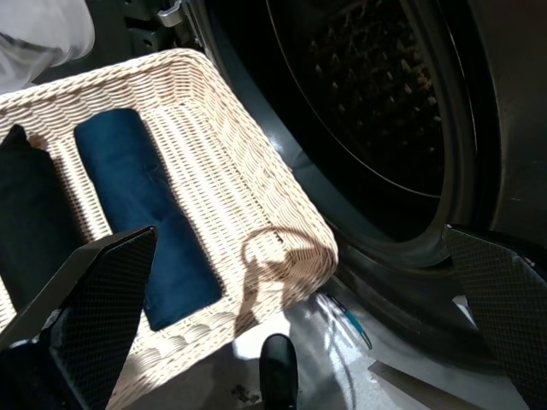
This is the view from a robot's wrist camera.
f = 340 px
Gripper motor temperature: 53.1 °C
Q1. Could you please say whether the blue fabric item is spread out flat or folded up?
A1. The blue fabric item is folded up into a neat bundle.

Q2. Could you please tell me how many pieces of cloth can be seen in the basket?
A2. Two pieces

Q3. How far is the navy cloth seen at (x=141, y=210) from where the picture was taken?
A3. 35.2 centimeters

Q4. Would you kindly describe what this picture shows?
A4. A pale woven basket holding dark fabric items sits beside a machine with a round opening and a perforated metal drum, with black gripper jaws at the edges of the view.

Q5. Is the distance from the camera to the spot at (x=400, y=343) smaller than the distance from the camera to the spot at (x=238, y=215)?
A5. Yes

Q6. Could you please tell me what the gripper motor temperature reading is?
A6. The gripper motor temperature is 53.1 °C.

Q7. For this image, determine the depth of the spot at (x=45, y=299).
A7. 6.6 centimeters

